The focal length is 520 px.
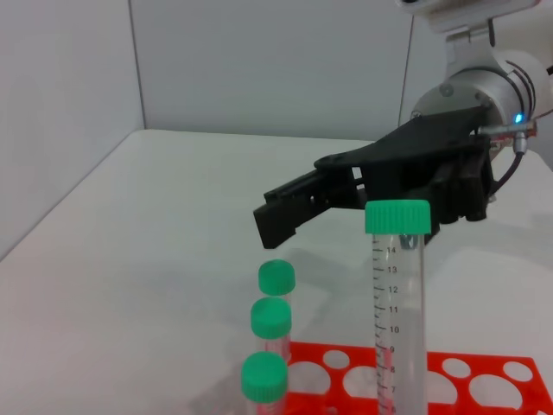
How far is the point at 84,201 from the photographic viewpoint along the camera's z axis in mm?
589

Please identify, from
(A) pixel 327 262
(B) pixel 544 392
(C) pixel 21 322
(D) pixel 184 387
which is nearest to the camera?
(B) pixel 544 392

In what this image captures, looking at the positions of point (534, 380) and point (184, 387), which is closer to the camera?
point (534, 380)

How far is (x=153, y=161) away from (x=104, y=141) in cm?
6.5

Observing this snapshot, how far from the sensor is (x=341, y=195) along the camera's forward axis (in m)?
0.31

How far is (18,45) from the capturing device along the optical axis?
1.593 feet

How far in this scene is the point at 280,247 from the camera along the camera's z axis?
1.709 ft

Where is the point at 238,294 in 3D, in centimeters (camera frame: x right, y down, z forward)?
(-2.8, 7.4, 45.8)

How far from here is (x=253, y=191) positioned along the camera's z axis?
62.0 centimetres

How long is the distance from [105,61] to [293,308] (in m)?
0.40

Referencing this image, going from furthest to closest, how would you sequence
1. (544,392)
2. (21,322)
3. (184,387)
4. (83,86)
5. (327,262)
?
(83,86) → (327,262) → (21,322) → (184,387) → (544,392)

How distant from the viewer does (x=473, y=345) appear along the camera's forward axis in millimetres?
411

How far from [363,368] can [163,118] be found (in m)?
0.54

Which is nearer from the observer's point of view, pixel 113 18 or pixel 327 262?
pixel 327 262

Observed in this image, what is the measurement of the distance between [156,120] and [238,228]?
31.0 cm

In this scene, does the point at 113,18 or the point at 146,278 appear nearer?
the point at 146,278

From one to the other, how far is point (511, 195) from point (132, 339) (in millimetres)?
456

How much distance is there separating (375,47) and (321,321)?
0.42 meters

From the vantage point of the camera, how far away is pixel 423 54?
0.71 m

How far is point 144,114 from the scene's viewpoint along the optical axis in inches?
30.69

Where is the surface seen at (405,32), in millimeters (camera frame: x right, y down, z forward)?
(176, -232, 693)

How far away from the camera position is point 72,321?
42.6 cm

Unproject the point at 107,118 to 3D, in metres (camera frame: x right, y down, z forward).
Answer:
(-0.208, -0.117, 0.676)
